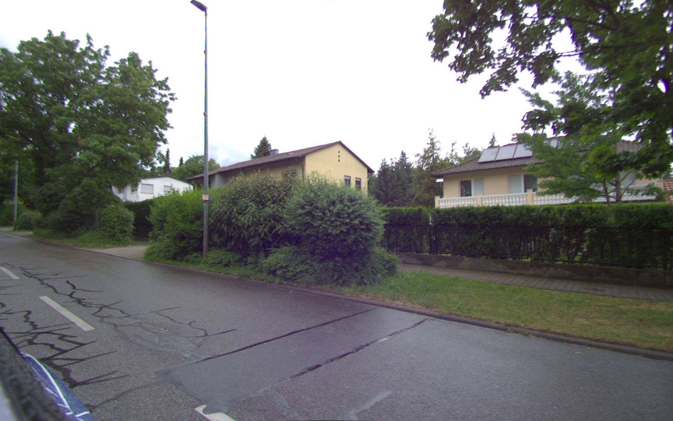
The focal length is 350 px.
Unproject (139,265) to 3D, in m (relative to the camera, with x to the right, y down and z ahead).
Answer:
(-6.95, 1.98, 12.69)

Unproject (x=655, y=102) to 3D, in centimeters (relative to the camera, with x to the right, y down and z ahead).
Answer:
(485, -155, 523)

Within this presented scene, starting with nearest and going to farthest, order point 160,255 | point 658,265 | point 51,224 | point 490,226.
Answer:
point 658,265 < point 490,226 < point 160,255 < point 51,224

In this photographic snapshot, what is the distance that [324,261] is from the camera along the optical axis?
8505 mm

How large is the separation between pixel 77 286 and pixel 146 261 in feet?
18.3

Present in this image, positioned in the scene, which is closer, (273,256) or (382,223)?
(382,223)

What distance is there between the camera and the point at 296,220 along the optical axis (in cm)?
911

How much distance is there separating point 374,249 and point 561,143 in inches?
604

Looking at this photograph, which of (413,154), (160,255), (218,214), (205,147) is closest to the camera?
(218,214)

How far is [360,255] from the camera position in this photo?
828cm

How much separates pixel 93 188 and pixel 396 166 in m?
56.7

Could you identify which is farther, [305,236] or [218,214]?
[218,214]

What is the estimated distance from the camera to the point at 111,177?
21.9 meters

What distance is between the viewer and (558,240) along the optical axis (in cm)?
909

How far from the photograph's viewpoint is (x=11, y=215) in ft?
134

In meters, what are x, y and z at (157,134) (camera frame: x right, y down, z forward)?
(-12.23, -5.09, 24.56)

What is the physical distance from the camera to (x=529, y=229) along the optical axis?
9.61 metres

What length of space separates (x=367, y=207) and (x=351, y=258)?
123 cm

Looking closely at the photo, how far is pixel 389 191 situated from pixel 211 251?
49962 millimetres

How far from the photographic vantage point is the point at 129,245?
20.6 m

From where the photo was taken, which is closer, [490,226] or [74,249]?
[490,226]

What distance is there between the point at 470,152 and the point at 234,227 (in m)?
60.1

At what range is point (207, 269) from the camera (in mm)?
10836
